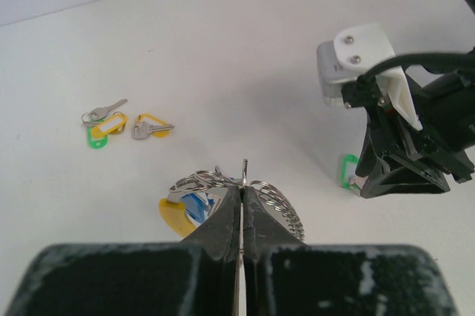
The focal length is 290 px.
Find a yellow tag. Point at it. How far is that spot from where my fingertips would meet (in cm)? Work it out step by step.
Where the fingertips would meet: pixel (242, 193), depth ~ 14.9 cm
Yellow tag: pixel (117, 121), depth ~ 36.8 cm
Forward = object depth - fingertip depth = 36.8 - 14.9 = 21.9 cm
Right of the fingertips ~ -16.6 cm
Down from the fingertips ~ -6.8 cm
Straight-line distance = sqrt(forward**2 + right**2 + down**2) = sqrt(21.9**2 + (-16.6)**2 + (-6.8)**2) = 28.3 cm
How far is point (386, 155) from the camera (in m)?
0.204
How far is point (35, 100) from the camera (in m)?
0.391
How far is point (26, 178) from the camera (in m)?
0.330
